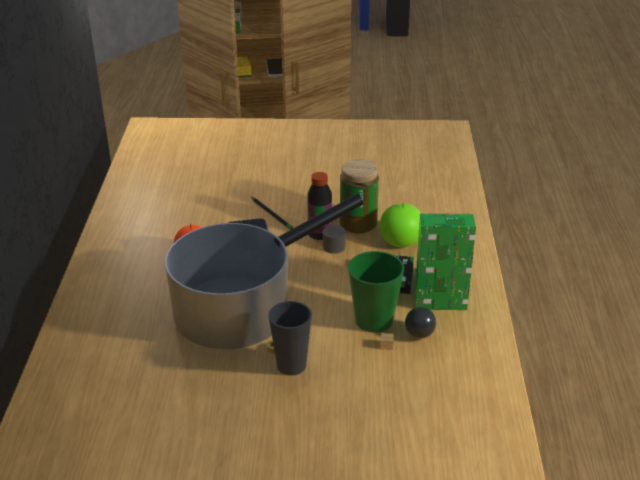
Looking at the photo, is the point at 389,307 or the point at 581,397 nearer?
the point at 389,307

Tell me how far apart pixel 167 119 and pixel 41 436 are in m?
0.996

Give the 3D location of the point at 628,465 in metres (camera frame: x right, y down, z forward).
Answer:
(0.758, 0.554, 2.297)

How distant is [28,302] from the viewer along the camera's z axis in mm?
1696

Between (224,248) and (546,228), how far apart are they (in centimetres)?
177.7

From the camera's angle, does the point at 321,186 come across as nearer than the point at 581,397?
Yes

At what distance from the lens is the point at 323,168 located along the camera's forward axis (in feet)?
6.533

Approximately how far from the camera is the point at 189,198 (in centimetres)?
189.6

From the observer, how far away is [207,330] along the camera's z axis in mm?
1499

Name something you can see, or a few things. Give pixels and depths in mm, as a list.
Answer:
- pot (233, 271): 1666 mm
- cup (375, 296): 1493 mm

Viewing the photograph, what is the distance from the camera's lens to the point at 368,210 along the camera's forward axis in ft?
5.764

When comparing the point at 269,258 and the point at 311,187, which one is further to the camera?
the point at 311,187

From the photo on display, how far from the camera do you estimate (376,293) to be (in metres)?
1.488

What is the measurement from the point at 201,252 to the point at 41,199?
360mm

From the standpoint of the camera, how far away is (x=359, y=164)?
1.750 m

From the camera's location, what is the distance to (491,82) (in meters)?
4.086

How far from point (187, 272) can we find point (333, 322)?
27.0 centimetres

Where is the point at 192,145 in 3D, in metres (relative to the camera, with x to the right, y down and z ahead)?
(-0.283, -0.210, 2.078)
